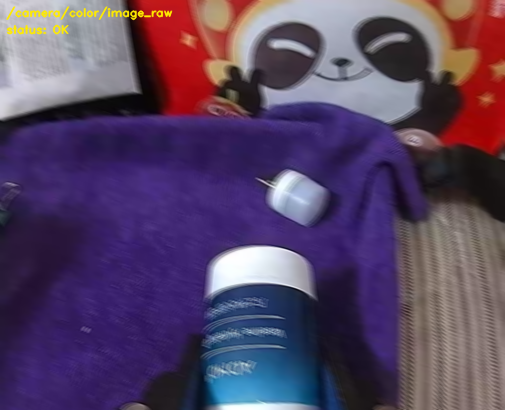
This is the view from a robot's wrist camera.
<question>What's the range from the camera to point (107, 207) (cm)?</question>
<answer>It's about 20.5 centimeters away.</answer>
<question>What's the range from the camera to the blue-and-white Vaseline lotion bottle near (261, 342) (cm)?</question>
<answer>Looks like 9.1 centimeters.</answer>
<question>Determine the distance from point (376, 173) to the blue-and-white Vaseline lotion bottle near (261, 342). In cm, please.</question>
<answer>That's roughly 10.5 centimeters.</answer>
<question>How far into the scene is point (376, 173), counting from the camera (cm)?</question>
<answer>It's about 16.2 centimeters away.</answer>
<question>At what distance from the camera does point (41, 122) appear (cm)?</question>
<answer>The depth is 22.6 centimeters.</answer>
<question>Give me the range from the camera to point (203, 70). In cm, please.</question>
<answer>I'd estimate 19.3 centimeters.</answer>
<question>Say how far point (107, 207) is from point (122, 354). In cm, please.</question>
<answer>Around 9.4 centimeters.</answer>
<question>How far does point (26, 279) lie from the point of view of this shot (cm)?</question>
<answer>The camera is 17.7 centimeters from point (26, 279).</answer>
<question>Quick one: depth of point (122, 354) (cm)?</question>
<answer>I'd say 14.6 centimeters.</answer>
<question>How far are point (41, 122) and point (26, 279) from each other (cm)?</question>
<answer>Somewhere around 11.8 centimeters.</answer>
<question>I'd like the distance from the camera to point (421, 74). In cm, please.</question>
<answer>The depth is 16.7 centimeters.</answer>
